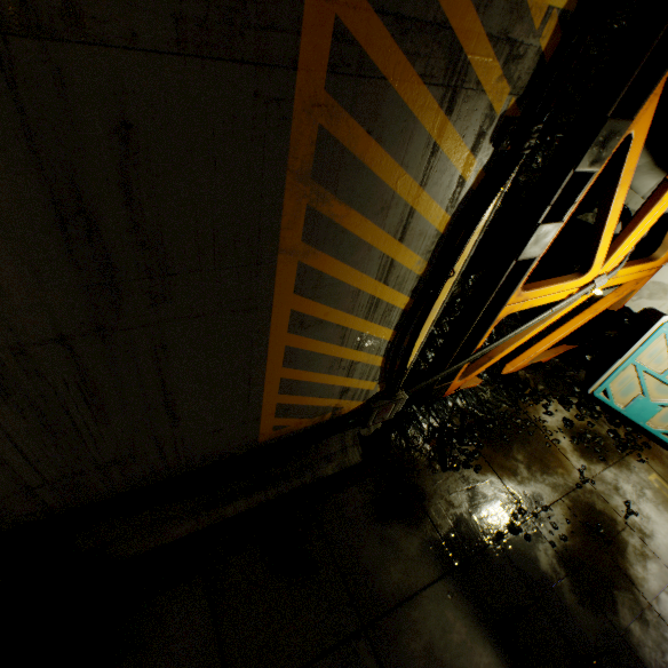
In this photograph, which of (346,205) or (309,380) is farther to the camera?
(309,380)

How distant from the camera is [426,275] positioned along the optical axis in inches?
145

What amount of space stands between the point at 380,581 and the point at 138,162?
202 inches

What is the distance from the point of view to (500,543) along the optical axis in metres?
5.29

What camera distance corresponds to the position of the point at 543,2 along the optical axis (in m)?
2.21

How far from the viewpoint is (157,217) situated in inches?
81.0

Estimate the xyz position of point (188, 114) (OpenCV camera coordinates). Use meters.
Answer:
(-0.72, -1.08, 1.77)

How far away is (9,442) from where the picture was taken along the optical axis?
273cm

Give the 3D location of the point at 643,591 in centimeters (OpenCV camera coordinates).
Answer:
(429, 358, 522)

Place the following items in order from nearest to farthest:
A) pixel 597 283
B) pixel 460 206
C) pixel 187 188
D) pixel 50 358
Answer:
1. pixel 187 188
2. pixel 50 358
3. pixel 460 206
4. pixel 597 283

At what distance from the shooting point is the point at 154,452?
3.71 meters

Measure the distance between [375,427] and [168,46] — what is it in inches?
211

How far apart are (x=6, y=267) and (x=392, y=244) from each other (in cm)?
258

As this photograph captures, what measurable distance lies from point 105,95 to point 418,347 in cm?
398

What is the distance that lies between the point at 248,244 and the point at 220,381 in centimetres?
147

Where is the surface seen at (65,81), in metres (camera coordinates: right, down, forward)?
(-1.12, -1.05, 1.49)

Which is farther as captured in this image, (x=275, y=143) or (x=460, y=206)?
(x=460, y=206)

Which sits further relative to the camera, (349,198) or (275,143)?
(349,198)

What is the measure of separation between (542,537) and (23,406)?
650cm

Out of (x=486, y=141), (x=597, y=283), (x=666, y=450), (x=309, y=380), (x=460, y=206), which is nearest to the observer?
(x=486, y=141)

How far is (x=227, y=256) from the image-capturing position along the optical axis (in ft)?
8.05

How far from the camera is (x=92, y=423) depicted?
3.00 meters

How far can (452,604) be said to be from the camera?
4654mm
